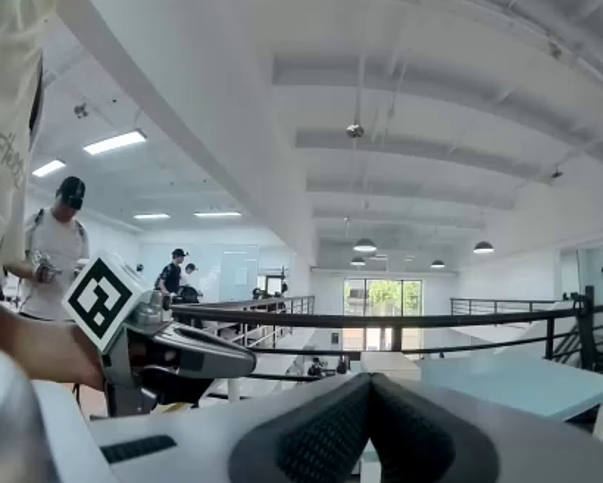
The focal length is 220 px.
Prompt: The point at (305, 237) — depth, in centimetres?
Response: 569.2 cm

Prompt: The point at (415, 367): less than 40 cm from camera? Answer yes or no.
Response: no

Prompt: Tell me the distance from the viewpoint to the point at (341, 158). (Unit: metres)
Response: 4.244 m

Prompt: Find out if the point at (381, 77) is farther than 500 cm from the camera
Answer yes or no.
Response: no

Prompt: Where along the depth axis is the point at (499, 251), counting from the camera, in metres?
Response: 4.556 m

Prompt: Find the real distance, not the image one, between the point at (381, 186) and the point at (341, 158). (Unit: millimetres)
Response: 1317 mm

